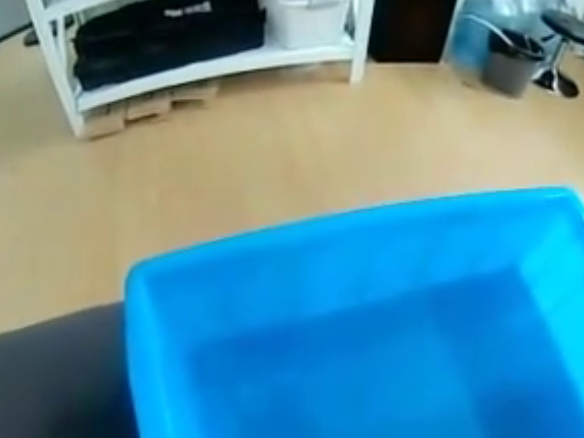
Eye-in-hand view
Q1. Is the box at (578, 361) nearer to the camera than the point at (497, 59), or the other way round?
(A) the point at (497, 59)
(B) the box at (578, 361)
A1. (B)

Q2. Is the point at (430, 430) set back farther from the camera than the point at (140, 138)?
(A) Yes
(B) No
A2. (B)

Q3. Of the point at (329, 187) and the point at (248, 110), is the latter farther from the camera?
(A) No
(B) Yes
A3. (B)

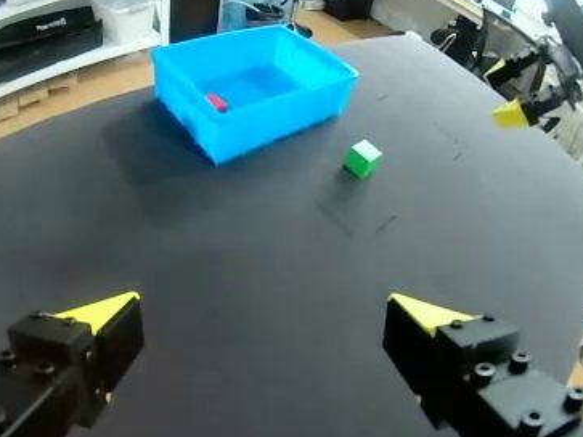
Q4. Is the blue box at (264, 124) nearer to the camera than the point at (383, 289), or the other way round?
(A) the point at (383, 289)
(B) the blue box at (264, 124)
A4. (A)

Q5. Is the green cube at (363, 158) set back farther from the camera than the point at (383, 61)?
(A) Yes
(B) No
A5. (B)

Q6. Of the point at (248, 100) and the point at (20, 58), is the latter farther from the camera?
(A) Yes
(B) No
A6. (A)

